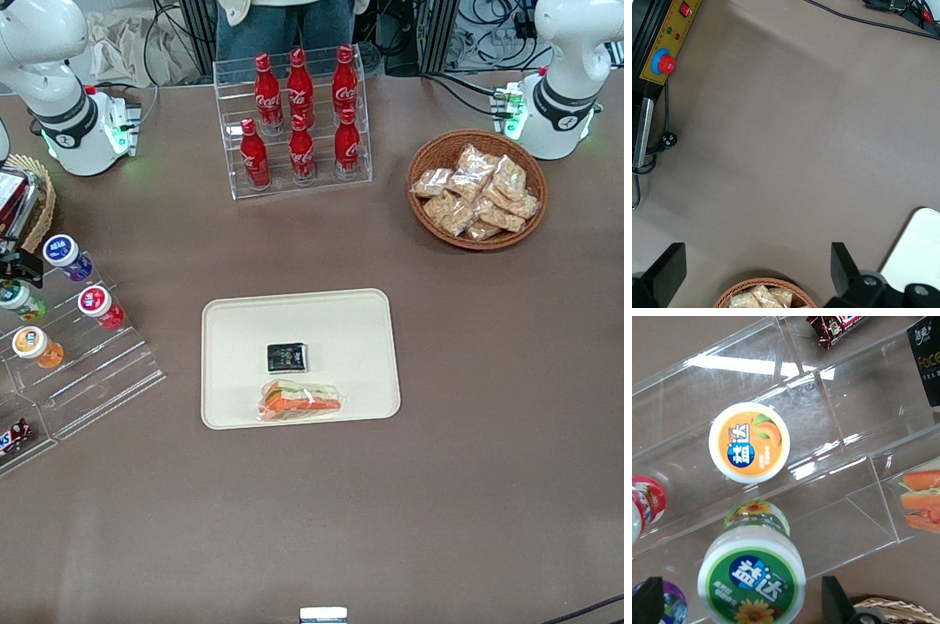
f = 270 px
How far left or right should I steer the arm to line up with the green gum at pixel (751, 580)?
5 mm right.
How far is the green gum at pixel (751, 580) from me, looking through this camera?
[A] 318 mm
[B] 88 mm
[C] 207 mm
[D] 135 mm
D
